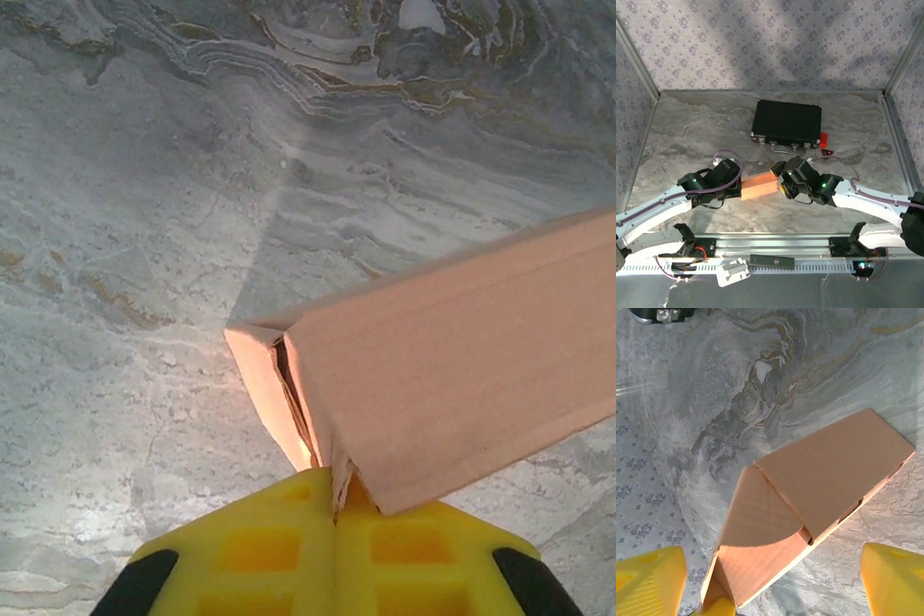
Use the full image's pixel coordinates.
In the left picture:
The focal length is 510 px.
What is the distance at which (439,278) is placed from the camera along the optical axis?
106 mm

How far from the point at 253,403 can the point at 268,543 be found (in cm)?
12.2

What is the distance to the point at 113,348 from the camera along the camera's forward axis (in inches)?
7.18

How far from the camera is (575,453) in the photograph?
0.230 metres

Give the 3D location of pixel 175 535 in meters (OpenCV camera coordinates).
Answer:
(-0.018, 0.031, 0.068)

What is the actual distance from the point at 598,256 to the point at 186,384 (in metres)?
0.141

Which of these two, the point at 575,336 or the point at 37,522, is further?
the point at 37,522

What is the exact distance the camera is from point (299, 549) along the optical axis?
0.065 m

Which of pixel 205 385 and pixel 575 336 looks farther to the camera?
pixel 205 385

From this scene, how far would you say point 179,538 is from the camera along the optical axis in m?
0.067

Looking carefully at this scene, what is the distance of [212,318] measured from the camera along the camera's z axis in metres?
0.190

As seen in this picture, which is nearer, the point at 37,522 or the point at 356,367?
the point at 356,367

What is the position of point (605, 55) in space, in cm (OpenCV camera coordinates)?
(14.1, -11.9, 23.1)

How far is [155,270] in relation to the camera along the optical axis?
7.30 inches

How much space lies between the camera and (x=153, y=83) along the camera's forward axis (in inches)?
7.25

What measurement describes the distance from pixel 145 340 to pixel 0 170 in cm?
7.5

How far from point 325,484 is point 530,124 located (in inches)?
8.03

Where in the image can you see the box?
[511, 347]
